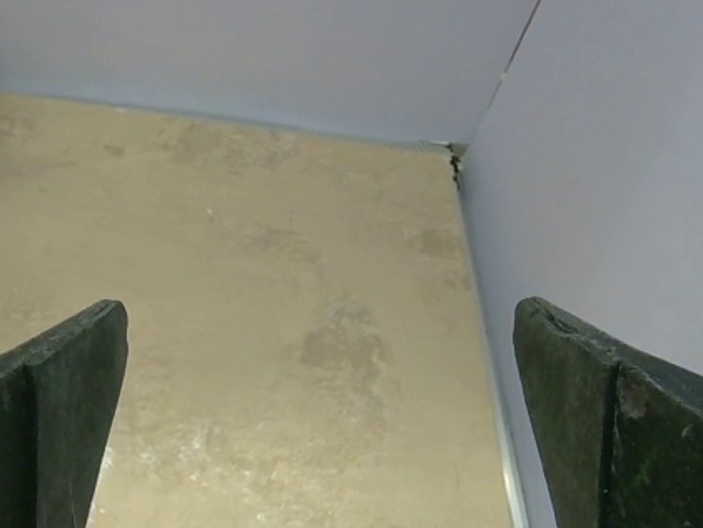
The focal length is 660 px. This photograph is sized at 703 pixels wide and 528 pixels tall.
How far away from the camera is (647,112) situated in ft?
1.681

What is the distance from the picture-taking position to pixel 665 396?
0.090m

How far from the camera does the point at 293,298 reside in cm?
65.6

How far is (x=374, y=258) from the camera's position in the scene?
710 mm

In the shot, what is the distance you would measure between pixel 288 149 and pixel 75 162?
0.242 metres

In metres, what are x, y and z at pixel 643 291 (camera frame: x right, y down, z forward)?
(0.214, 0.020, 0.492)

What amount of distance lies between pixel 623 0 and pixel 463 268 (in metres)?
0.306

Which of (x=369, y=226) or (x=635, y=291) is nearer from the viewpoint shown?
(x=635, y=291)

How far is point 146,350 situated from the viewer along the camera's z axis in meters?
0.585

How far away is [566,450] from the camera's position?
122 mm

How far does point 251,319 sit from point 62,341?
20.31 inches

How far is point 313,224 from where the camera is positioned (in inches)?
28.34

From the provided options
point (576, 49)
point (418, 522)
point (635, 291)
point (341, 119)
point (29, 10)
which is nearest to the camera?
point (635, 291)

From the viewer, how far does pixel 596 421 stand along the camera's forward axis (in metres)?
0.108

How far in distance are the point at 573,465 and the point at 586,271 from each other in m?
0.479

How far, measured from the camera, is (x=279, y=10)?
71.0 centimetres

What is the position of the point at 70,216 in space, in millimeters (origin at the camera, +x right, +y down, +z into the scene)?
(-287, -49, 654)

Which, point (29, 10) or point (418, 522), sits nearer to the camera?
point (418, 522)

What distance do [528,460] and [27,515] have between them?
0.551 m

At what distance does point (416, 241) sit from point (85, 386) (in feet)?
2.056

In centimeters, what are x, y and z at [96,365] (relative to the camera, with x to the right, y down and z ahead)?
(-5.2, 2.0, 13.1)

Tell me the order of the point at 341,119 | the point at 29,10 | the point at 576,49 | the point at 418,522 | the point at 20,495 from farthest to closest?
the point at 341,119 → the point at 29,10 → the point at 576,49 → the point at 418,522 → the point at 20,495

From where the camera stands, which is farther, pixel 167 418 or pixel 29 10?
pixel 29 10
